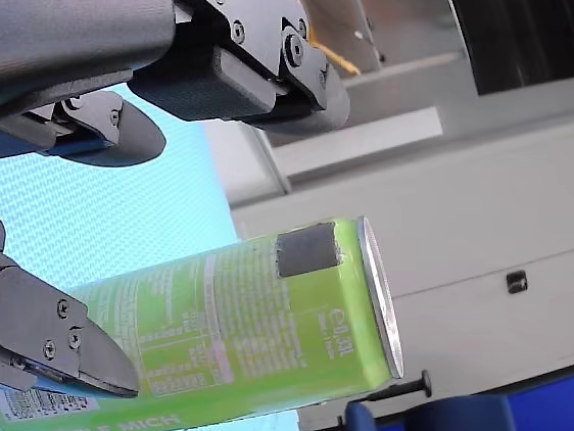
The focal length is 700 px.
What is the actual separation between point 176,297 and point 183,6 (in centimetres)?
10.7

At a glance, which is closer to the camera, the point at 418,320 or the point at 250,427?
the point at 250,427

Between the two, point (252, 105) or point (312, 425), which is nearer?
point (252, 105)

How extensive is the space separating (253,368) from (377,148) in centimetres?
246.7

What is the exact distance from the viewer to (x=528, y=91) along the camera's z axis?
2.435 m

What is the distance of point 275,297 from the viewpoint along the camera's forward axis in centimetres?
19.5

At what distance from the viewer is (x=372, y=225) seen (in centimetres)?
238.9

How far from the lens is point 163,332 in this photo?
19.9 centimetres

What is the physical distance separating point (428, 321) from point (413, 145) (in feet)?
2.213

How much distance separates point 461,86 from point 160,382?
7.943ft

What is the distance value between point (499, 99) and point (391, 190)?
58.7 centimetres

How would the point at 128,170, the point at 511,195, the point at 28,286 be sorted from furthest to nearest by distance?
the point at 511,195 > the point at 128,170 > the point at 28,286

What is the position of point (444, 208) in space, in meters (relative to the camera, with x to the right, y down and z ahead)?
(0.552, -0.028, 2.348)

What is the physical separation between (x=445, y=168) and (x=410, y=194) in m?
0.160

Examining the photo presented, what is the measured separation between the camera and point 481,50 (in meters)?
2.353

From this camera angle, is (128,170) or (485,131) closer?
(128,170)

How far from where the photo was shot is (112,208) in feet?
1.243

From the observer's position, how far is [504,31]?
2317mm

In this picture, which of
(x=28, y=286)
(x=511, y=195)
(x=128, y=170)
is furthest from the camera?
(x=511, y=195)

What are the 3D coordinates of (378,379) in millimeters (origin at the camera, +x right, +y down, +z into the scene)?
(28, 48, 201)

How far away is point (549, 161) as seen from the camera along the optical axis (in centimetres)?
227.6

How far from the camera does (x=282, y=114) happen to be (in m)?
0.171

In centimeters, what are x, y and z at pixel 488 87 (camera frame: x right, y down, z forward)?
(75.4, -48.2, 240.0)
